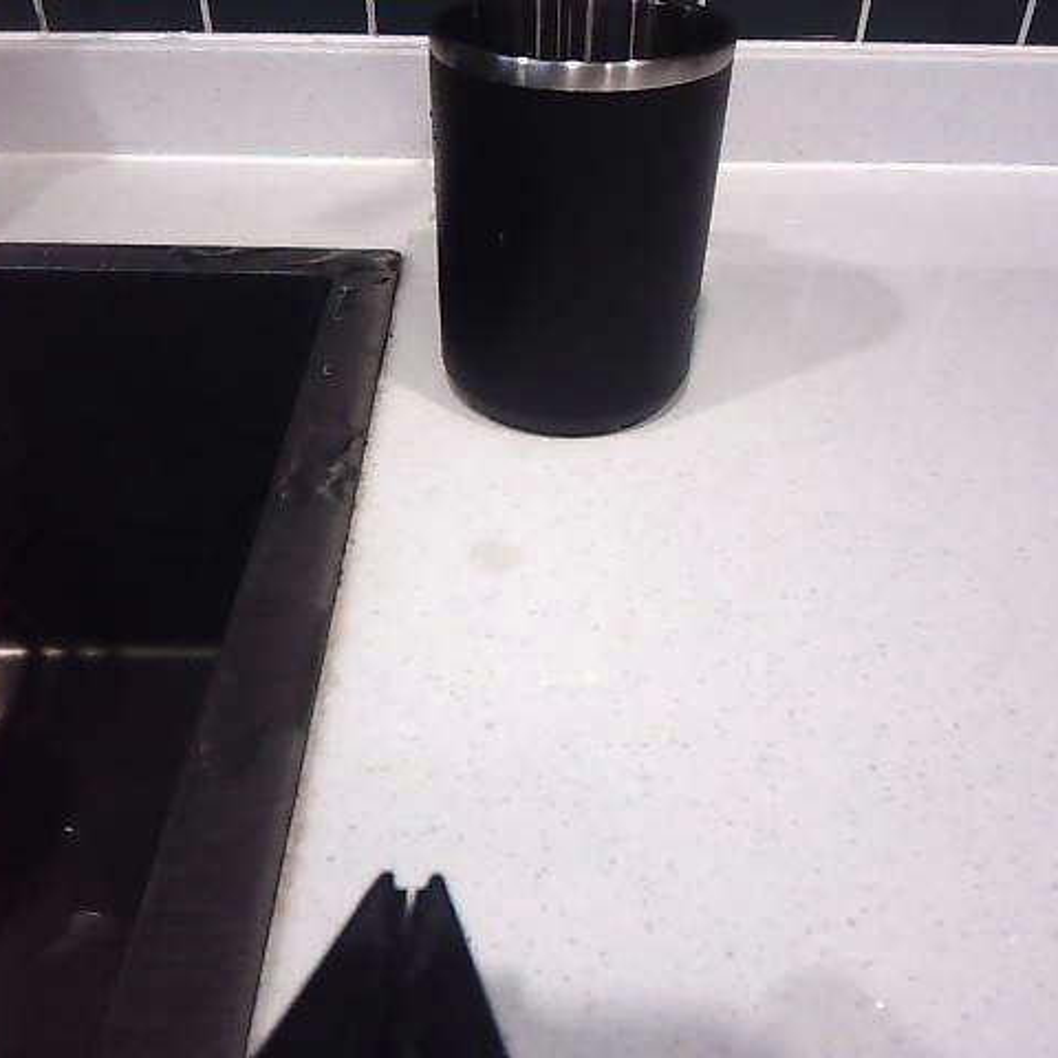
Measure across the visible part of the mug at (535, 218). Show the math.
Real span ≈ 8.0 cm
Endpoints: (437, 218), (710, 218)
Apparent span = 710 − 437 = 273 px
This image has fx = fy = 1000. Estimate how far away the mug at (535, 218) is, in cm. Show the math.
Depth = focal length × real span ÷ apparent span = 1000 × 8.0 ÷ 273 = 29.3 cm
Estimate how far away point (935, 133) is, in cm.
49.4
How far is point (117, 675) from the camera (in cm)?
49.5
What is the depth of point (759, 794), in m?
0.21
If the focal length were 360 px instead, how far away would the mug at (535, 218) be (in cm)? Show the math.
Depth = focal length × real span ÷ apparent span = 360 × 8.0 ÷ 273 = 10.5 cm
